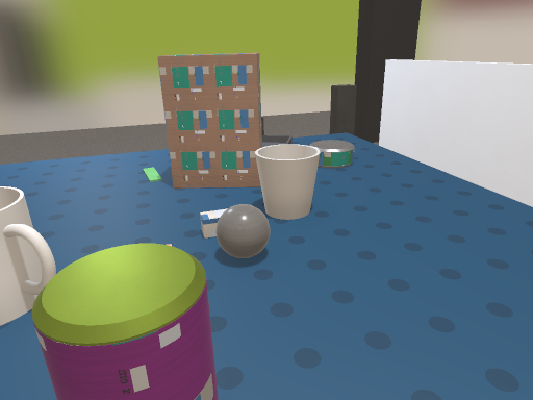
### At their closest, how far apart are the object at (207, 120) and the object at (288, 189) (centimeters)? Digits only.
6.0

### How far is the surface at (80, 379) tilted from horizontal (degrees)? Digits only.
90

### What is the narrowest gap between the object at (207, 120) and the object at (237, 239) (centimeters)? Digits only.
18.6

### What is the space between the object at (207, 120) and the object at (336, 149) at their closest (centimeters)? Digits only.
10.2

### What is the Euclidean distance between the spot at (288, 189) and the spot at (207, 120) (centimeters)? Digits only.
18.8

